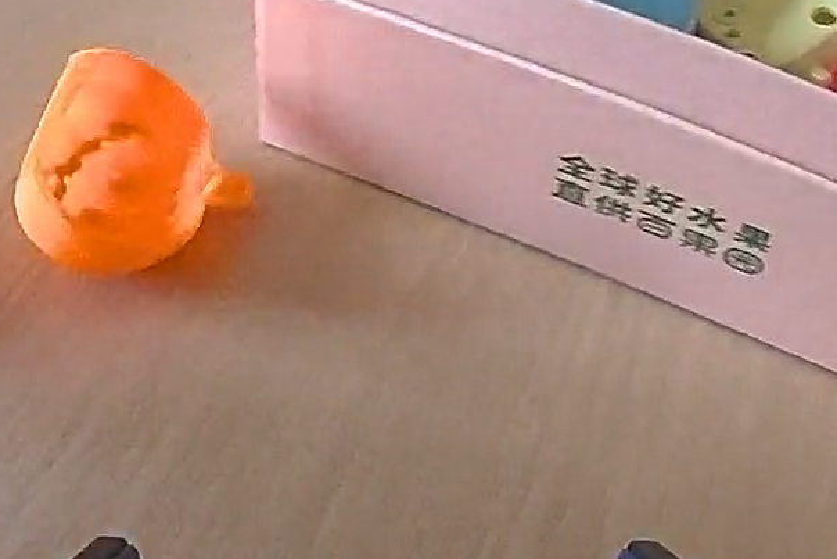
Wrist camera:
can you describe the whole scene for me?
a pale pink open box with dark chinese characters on its side sits on a light brown wood-grain surface, with some blue, yellowish and red things partly visible inside it. to its left, a bright orange cup-like object is tipped on its side. the dark tips of a gripper poke in at the bottom edge.
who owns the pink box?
can't tell who owns it from the photo.
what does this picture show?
an orange cup-like object lying on its side on a wood-grain surface, next to a pink box with chinese writing on it.
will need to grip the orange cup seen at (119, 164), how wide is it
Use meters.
approximately 0.048m
